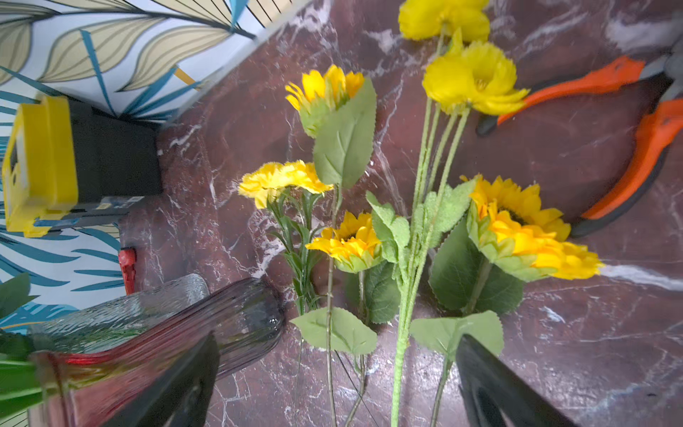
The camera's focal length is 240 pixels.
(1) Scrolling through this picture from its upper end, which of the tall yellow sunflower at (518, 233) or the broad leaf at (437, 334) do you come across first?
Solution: the tall yellow sunflower
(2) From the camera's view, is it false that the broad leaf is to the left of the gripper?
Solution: yes
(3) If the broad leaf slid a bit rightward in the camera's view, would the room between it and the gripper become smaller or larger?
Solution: larger
